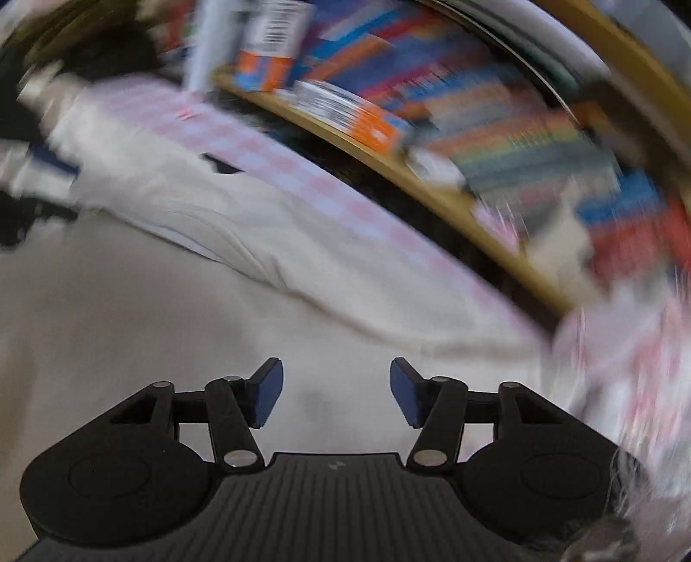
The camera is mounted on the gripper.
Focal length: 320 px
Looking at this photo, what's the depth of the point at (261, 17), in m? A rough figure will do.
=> It's 0.30 m away.
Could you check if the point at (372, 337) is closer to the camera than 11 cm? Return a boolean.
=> False
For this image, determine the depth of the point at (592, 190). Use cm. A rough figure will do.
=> Maybe 28 cm.
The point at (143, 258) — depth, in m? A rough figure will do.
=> Its depth is about 0.20 m.
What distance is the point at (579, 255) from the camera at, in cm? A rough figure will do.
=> Estimated at 29 cm.
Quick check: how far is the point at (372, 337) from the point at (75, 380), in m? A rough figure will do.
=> Roughly 0.19 m in a straight line.
